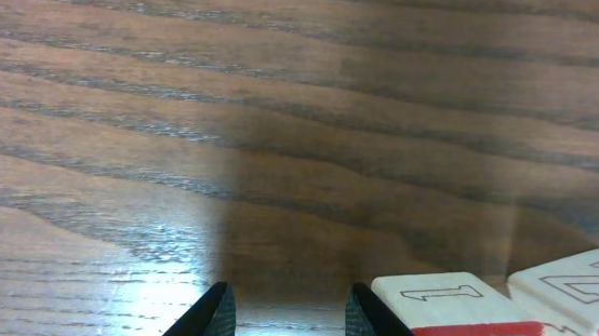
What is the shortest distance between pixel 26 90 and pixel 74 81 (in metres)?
0.01

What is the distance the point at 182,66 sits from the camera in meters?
0.10

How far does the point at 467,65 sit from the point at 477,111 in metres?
0.01

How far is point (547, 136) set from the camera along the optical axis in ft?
0.34

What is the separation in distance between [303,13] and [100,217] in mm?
83

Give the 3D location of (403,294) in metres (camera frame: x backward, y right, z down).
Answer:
(-0.090, 0.027, 0.032)

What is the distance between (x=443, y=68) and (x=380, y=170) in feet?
0.11

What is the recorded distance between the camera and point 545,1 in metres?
0.10

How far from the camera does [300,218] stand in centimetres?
10.1

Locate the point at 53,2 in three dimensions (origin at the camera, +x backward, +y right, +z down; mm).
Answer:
(-96, -69, -47)

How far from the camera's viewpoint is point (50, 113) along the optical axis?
0.321ft

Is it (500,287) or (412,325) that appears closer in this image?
(412,325)

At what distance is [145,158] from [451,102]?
8.9cm

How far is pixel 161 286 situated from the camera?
0.10 metres

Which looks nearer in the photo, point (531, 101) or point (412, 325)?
point (412, 325)

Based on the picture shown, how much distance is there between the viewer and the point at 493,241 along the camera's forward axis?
0.339ft

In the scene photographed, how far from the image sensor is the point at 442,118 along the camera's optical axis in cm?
10.1

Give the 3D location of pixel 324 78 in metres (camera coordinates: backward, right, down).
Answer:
(-0.100, 0.007, -0.025)

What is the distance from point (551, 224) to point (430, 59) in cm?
5.9

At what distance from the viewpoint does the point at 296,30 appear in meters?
0.10

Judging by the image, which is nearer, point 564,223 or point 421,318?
point 421,318
